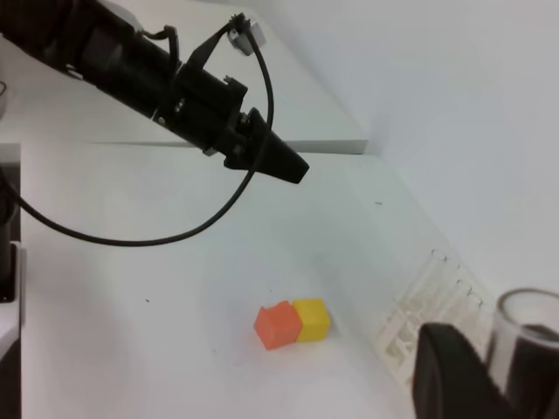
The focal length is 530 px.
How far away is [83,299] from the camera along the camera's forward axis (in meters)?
0.392

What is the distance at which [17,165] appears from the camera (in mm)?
484

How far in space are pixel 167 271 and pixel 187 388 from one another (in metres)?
0.105

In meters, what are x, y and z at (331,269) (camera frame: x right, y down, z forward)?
(0.057, 0.041, 0.493)

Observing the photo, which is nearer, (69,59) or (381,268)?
(69,59)

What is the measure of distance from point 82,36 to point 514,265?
42.6 centimetres

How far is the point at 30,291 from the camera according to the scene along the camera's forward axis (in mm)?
385

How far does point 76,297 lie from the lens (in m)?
0.392

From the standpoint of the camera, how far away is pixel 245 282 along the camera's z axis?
0.449 m

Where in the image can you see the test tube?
(527, 305)

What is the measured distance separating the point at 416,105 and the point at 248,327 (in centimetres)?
35.1

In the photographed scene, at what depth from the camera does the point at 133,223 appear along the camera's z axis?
46.3 cm

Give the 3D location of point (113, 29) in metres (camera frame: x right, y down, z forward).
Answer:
(-0.092, -0.114, 0.313)

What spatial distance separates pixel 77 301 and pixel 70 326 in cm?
2.2

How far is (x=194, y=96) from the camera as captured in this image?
1.093ft

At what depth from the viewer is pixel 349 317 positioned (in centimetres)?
45.4

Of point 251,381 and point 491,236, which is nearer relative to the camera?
point 251,381
